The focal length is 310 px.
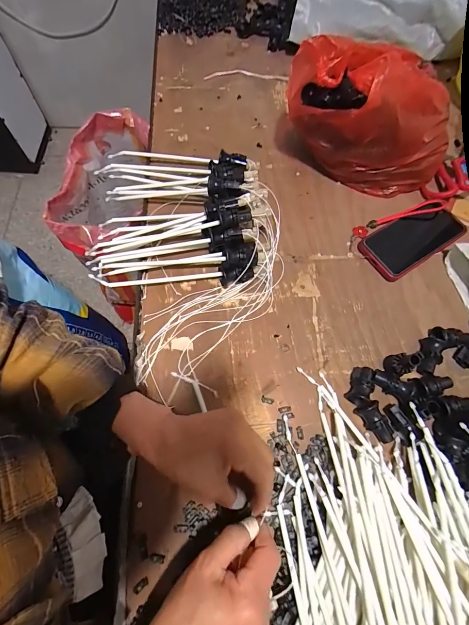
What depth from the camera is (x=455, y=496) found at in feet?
1.059

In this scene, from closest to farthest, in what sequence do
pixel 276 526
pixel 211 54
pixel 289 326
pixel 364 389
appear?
pixel 276 526 → pixel 364 389 → pixel 289 326 → pixel 211 54

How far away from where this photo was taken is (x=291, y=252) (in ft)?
1.562

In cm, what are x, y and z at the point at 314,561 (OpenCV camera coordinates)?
(8.0, 25.1, 31.3)

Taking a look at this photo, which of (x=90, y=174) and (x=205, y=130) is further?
(x=90, y=174)

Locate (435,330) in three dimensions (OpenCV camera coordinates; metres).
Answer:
(0.275, 0.024, 0.426)

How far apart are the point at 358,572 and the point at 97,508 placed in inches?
9.98

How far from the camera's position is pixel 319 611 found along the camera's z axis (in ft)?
0.945

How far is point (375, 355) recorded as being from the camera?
0.422 metres

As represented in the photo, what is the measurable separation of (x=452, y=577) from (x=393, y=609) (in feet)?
0.195

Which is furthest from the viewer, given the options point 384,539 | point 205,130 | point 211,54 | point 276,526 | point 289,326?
point 211,54

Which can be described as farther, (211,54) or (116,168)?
(211,54)

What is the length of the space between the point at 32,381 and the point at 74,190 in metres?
0.519

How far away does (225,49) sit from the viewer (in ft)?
2.180

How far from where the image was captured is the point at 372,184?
50.8cm

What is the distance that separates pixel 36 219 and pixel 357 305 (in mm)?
1308

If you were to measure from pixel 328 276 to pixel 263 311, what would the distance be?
0.376 feet

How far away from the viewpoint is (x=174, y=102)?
0.595 metres

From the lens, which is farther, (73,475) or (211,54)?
(211,54)

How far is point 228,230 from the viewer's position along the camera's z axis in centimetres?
42.1

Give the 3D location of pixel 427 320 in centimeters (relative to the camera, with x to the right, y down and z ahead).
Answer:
(27.7, 1.1, 44.7)

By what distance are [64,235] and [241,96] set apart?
1.446 ft

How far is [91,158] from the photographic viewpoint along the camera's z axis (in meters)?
0.693
